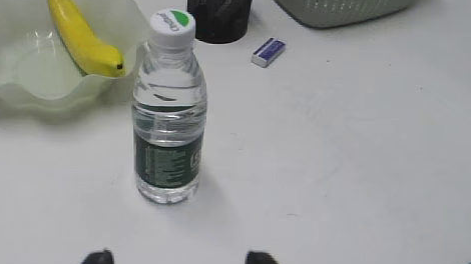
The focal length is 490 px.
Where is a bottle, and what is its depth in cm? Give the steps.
Position in the image: (169, 118)
Edge pixels: (131, 106), (206, 106)
Span in pixels = 206 - 131 = 75 px
True span ≈ 5.6 cm
Depth = focal length * true span / span in pixels = 490 * 5.6 / 75 = 36.6 cm
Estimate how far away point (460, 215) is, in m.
0.43
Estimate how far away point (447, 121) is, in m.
0.51
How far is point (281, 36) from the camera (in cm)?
61.1
